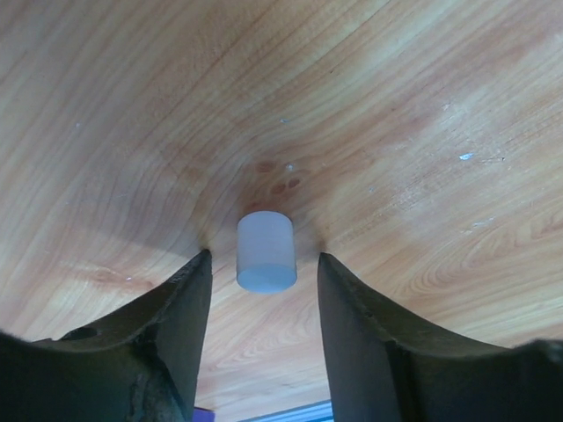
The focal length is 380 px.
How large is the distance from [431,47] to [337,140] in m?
0.031

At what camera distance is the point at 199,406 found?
0.391 metres

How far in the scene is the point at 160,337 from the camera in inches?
2.84

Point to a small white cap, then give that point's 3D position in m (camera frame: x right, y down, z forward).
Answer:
(265, 239), at (-0.005, 0.009, 0.121)

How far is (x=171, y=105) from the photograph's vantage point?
0.091m

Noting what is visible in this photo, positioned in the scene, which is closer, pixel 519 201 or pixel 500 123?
pixel 500 123

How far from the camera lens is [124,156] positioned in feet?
0.337

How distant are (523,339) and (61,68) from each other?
0.999 feet

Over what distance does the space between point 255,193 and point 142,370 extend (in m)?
0.067

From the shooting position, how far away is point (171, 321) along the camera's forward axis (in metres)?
0.082

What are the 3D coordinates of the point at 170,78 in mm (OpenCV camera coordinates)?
(-25, -30, 85)

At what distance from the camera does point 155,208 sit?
12.2 centimetres

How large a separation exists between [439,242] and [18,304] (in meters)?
0.190

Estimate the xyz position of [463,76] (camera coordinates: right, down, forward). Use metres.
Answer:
(0.042, -0.031, 0.090)

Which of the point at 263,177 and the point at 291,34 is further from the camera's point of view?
the point at 263,177

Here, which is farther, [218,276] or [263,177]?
[218,276]

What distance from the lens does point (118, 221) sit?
0.413 feet

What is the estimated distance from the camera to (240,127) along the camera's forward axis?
9.8 centimetres
